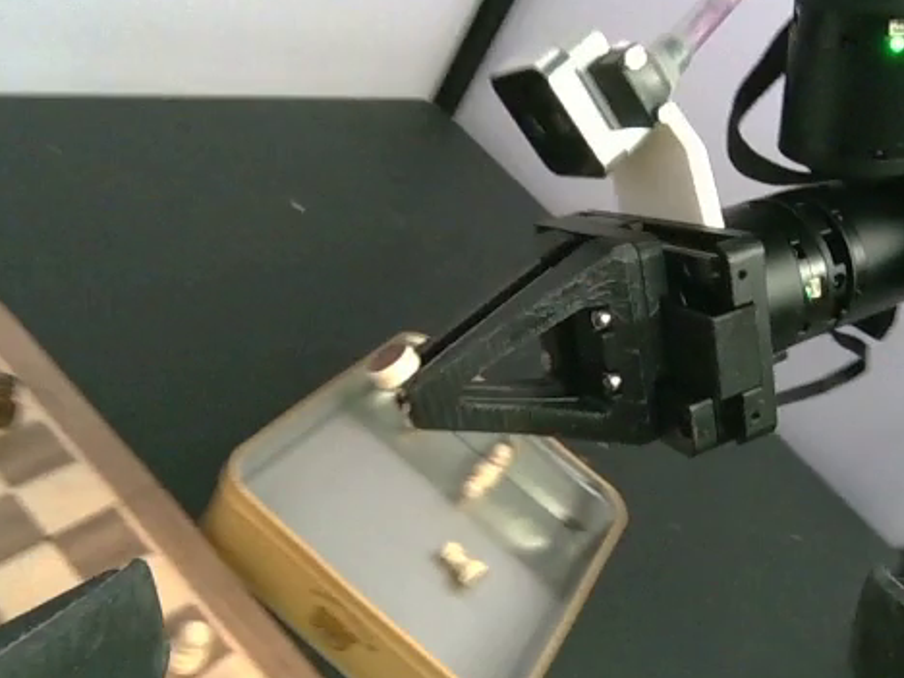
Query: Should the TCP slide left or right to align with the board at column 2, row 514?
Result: left
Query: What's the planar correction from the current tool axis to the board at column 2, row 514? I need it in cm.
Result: left 21.9, down 13.0
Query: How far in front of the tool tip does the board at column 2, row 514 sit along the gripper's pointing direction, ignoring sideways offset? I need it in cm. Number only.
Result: 18.6
